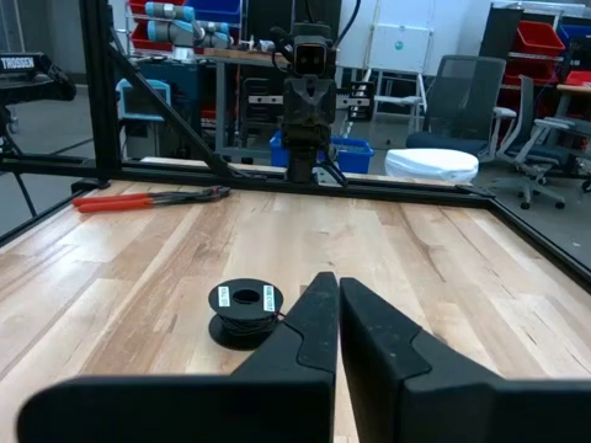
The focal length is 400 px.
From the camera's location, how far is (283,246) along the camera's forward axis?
0.541m

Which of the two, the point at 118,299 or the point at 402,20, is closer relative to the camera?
the point at 118,299

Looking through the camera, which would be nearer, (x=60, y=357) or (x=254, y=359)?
(x=254, y=359)

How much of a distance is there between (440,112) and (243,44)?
151.4 centimetres

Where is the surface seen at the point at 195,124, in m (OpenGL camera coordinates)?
(-0.622, 0.600, -2.485)

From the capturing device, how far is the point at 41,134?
400.2cm

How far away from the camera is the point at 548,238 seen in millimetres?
599

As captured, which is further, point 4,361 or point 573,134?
point 573,134

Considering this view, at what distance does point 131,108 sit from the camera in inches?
94.29

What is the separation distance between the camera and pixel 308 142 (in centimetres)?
72.5

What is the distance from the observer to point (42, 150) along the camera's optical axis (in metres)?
3.530

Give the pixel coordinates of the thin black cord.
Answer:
[238,326]

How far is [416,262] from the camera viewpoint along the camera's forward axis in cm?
52.3

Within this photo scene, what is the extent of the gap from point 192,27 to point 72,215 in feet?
7.088

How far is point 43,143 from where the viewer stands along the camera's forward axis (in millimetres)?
3736

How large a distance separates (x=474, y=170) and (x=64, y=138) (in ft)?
12.469

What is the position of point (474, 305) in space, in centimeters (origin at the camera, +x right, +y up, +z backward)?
(19.9, -9.4, -43.7)

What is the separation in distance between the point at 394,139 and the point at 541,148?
163.0cm
